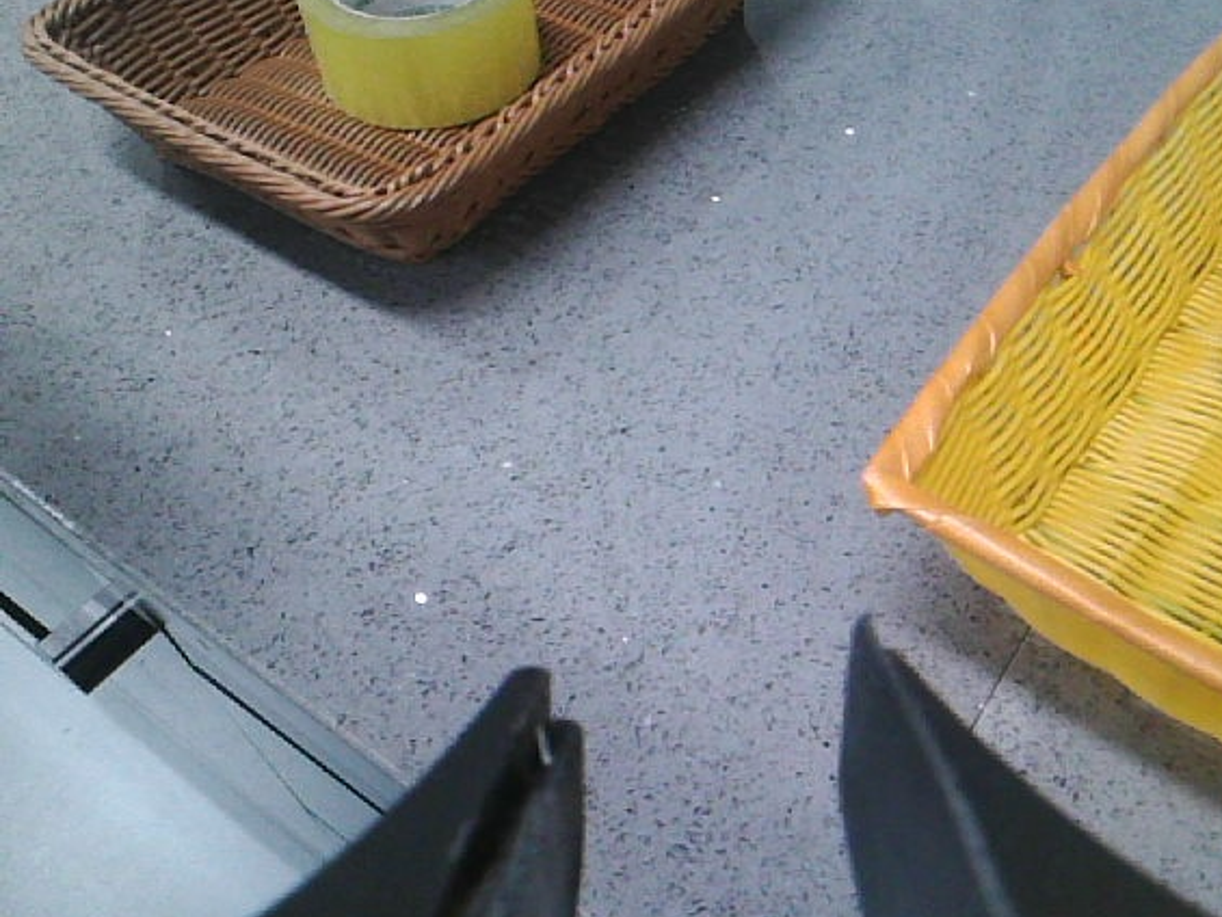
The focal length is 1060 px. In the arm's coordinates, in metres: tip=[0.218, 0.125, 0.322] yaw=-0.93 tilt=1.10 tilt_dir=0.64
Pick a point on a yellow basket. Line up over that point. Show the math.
Yellow basket: at (1082, 539)
Where the gripper would land: below the image
Offset right in the image ≈ 0.126 m
Offset up in the image ≈ 0.164 m
Image right, in the arm's axes = (cos(yaw), sin(yaw)) = (cos(-0.93), sin(-0.93)) = (0.598, -0.802)
Image up, in the arm's axes = (-sin(yaw), cos(yaw)) = (0.802, 0.598)
Move = offset right * image right + offset up * image up = 0.126 * (0.598, -0.802) + 0.164 * (0.802, 0.598) = (0.207, -0.003) m
Target = tip + move = (0.218, 0.125) + (0.207, -0.003) = (0.425, 0.122) m
Length of the move = sqrt(0.207^2 + (-0.003)^2) = 0.207 m
Lined up before the move (within 0.02 m)? 0.207 >= 0.02, so no
